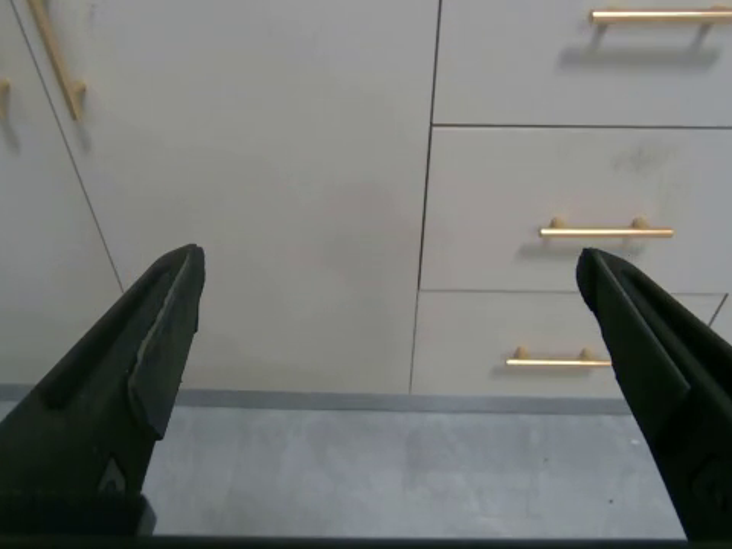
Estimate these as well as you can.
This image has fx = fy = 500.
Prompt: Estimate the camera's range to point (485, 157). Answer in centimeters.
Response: 50.3 centimeters

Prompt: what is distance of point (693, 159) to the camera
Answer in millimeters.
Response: 506 millimeters

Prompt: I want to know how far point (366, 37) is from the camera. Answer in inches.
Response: 17.3 inches

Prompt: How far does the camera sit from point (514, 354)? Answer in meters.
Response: 0.667 meters

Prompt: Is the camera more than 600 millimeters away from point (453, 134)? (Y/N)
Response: N

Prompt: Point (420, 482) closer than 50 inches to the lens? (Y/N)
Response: Y

